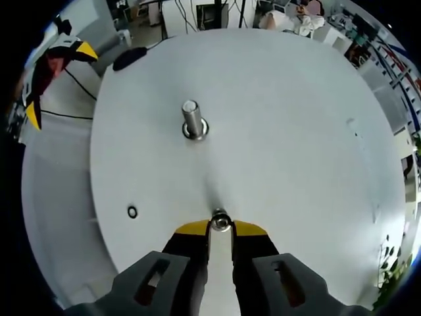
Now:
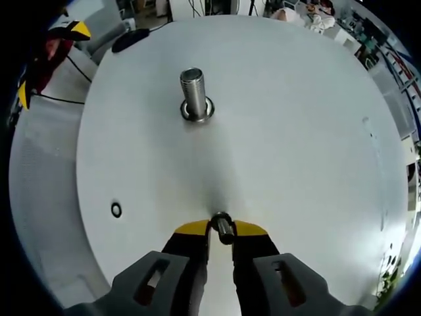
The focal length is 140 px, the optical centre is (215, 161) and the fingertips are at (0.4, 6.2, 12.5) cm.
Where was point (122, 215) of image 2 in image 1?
[138, 216]
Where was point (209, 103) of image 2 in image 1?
[204, 123]
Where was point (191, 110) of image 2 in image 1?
[191, 131]
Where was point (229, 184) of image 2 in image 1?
[225, 188]
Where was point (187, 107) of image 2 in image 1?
[188, 128]
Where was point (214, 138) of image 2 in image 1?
[211, 151]
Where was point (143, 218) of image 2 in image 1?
[156, 217]
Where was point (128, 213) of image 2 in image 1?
[144, 214]
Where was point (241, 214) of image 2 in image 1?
[240, 215]
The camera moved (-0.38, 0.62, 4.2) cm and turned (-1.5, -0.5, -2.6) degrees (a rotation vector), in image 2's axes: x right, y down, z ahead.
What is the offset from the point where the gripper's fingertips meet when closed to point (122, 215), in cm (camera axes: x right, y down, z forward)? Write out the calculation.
In image 1: (138, 216)
Lens distortion: too large to triangulate
Depth ≈ 13.0 cm
Right of the camera ≈ -11.0 cm
Down from the camera ≈ 6.5 cm
Offset = (right, down, depth) − fingertips = (-11.0, 6.5, 13.0) − (0.4, 6.2, 12.5) = (-11.4, 0.3, 0.5) cm
Between the fingers? no
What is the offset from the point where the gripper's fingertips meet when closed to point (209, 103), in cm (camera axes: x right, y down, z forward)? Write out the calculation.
In image 1: (204, 123)
Lens distortion: too large to triangulate
Depth ≈ 14.3 cm
Right of the camera ≈ -0.6 cm
Down from the camera ≈ -6.3 cm
Offset = (right, down, depth) − fingertips = (-0.6, -6.3, 14.3) − (0.4, 6.2, 12.5) = (-1.0, -12.5, 1.8) cm
Between the fingers? no
